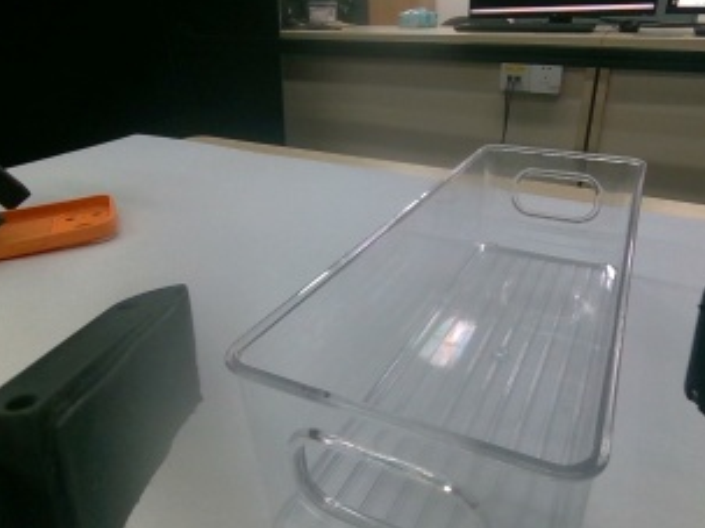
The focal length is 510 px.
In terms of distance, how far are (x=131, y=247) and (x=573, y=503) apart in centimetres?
36.0

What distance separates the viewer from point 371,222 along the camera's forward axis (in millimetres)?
406

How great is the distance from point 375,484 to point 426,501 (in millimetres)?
20

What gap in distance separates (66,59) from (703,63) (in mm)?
1190

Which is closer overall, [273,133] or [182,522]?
[182,522]

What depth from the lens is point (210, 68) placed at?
143.7 cm

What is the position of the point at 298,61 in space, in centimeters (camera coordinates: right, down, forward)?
(-17.8, -69.1, 174.6)

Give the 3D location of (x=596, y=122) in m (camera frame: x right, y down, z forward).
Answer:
(0.692, -0.402, 1.375)

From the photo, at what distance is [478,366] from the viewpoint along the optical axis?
242mm

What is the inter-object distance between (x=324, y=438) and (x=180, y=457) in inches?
4.04

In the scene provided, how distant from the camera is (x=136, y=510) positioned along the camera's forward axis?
188mm

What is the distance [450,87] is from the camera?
1.521 meters

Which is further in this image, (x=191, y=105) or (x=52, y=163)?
(x=191, y=105)

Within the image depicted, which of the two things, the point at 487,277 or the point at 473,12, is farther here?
the point at 473,12

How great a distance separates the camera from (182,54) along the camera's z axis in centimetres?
131.1

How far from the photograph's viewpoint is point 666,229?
36.7 centimetres

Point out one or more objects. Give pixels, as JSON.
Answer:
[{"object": "clear bin", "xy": [459, 338]}]

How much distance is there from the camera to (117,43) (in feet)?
3.609
